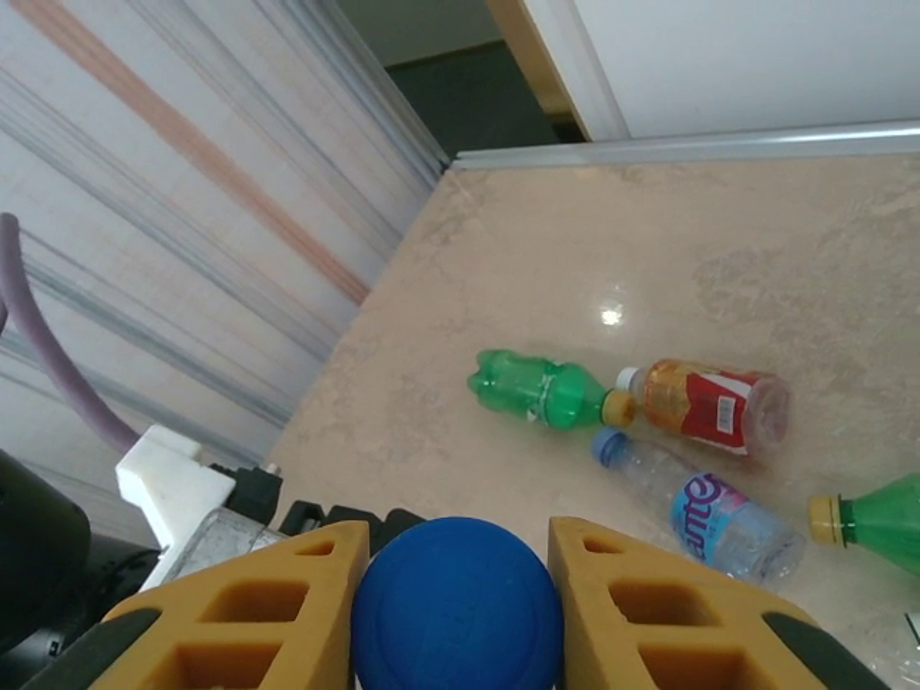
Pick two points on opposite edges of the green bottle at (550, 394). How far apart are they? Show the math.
Physical size ~ 5.3 cm
Opposite edges: (545, 424), (557, 365)
Size in pixels = sqrt((557 - 545)**2 + (424 - 365)**2) = 60 px
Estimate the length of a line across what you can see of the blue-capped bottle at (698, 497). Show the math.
Physical size ~ 4.6 cm
Opposite edges: (675, 532), (713, 475)
Size in pixels = sqrt((713 - 675)**2 + (532 - 475)**2) = 69 px
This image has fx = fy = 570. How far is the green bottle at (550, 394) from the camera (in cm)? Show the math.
Distance = focal length * physical size / size in pixels = 570 * 5.3 / 60 = 50.4 cm
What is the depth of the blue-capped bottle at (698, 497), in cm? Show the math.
Distance = focal length * physical size / size in pixels = 570 * 4.6 / 69 = 38.0 cm
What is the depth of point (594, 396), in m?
0.485
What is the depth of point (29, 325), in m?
0.162
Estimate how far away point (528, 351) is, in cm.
60.7
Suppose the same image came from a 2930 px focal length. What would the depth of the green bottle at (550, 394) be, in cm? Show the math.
Distance = focal length * physical size / size in pixels = 2930 * 5.3 / 60 = 258.8 cm
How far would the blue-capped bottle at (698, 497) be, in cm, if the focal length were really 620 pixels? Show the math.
Distance = focal length * physical size / size in pixels = 620 * 4.6 / 69 = 41.3 cm
